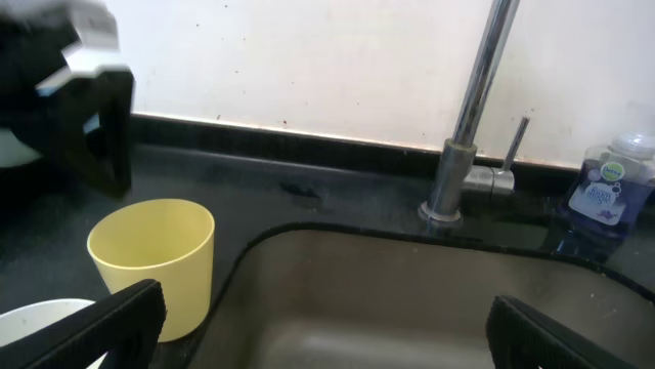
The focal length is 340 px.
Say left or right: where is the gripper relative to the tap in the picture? Left
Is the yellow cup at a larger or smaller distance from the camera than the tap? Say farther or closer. Closer
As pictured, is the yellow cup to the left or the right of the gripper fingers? Left
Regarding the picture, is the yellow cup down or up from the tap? Down
